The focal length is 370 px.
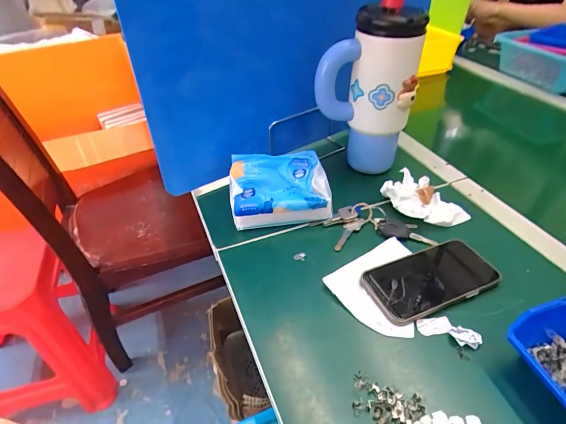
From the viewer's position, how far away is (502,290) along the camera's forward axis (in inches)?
17.44

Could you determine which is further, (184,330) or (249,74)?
(184,330)

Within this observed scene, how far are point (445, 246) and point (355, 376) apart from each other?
0.22m

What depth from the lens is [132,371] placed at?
1.11 metres

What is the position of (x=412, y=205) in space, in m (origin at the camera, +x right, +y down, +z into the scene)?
(0.186, -0.010, 0.528)

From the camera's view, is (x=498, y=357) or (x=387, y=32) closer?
(x=498, y=357)

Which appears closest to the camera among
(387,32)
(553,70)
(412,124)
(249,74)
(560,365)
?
(560,365)

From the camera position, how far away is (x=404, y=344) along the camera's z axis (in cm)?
39.1

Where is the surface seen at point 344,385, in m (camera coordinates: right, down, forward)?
(0.060, 0.168, 0.357)

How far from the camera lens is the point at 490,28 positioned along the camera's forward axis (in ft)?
4.30

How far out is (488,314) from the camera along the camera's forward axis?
417 millimetres

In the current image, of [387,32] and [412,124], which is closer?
[387,32]

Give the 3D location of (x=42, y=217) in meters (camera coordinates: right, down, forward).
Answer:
(-0.449, 0.011, 0.687)

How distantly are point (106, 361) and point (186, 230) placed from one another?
470mm

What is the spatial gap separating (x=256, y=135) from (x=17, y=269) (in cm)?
68.2

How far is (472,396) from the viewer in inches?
13.85

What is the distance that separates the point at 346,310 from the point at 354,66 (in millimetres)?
343

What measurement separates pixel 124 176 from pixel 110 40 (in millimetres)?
545

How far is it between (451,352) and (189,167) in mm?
444

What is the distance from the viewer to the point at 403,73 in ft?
1.69

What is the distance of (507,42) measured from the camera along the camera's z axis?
99.4 centimetres

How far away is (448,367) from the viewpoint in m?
0.37

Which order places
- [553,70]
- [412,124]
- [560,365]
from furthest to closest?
[412,124], [553,70], [560,365]
